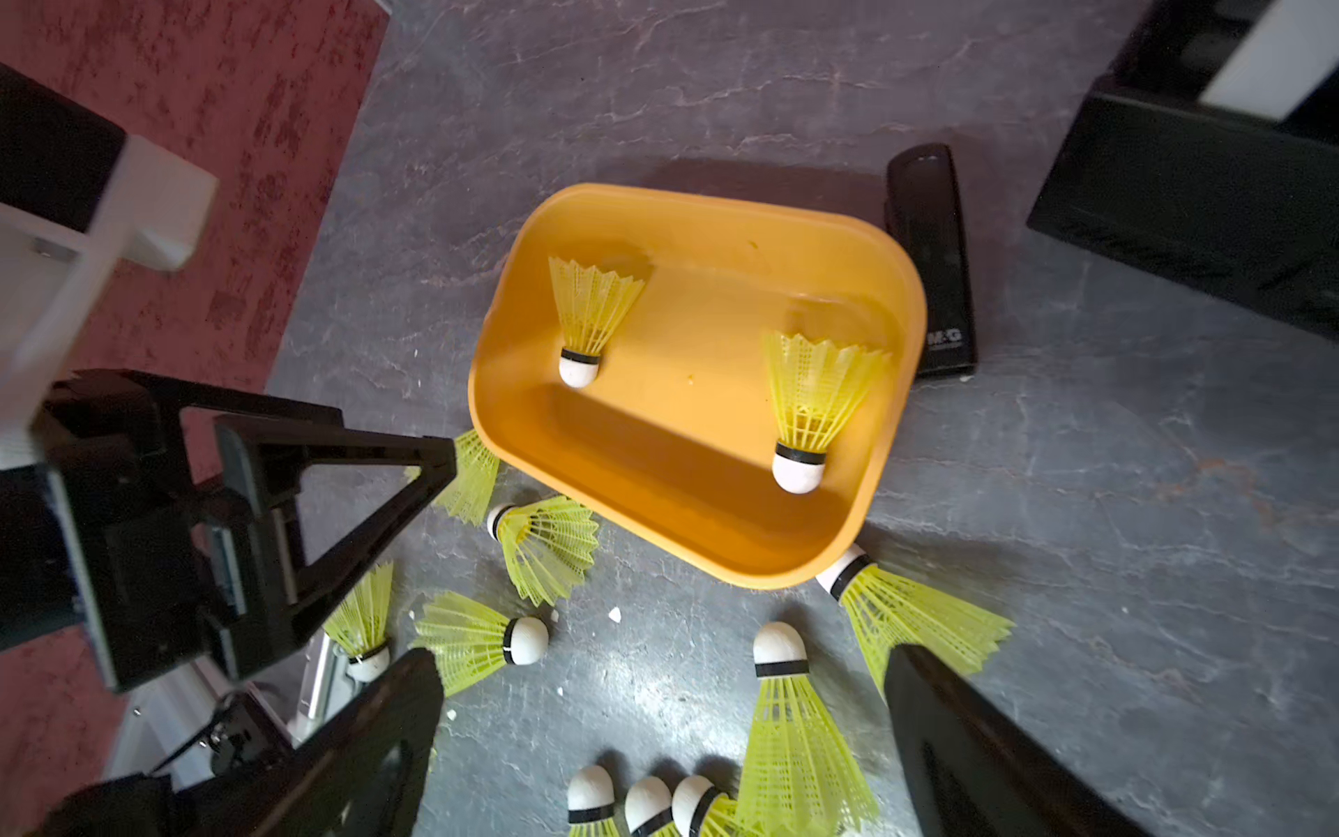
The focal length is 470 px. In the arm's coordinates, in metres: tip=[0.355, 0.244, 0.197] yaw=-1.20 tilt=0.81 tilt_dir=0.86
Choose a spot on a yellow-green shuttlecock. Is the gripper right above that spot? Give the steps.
Yellow-green shuttlecock: pixel (806, 792)
Spot straight below the gripper: (815, 585)
Offset right in the picture ≈ 0.000 m
Offset up in the picture ≈ -0.073 m
Picture right, in the arm's axes = (cos(yaw), sin(yaw)) = (cos(-1.20), sin(-1.20)) = (0.362, -0.932)
Picture up, in the arm's axes = (-sin(yaw), cos(yaw)) = (0.932, 0.362)
Move = offset right × picture right + offset up × picture up = 0.000 × (0.362, -0.932) + (-0.073) × (0.932, 0.362) = (-0.068, -0.026) m
Goal = tip + move = (0.355, 0.244) + (-0.068, -0.026) = (0.287, 0.218) m
Length of the move = √((-0.068)² + (-0.026)²) = 0.073 m
Lined up (within 0.02 m)? 0.073 ≥ 0.02, so no
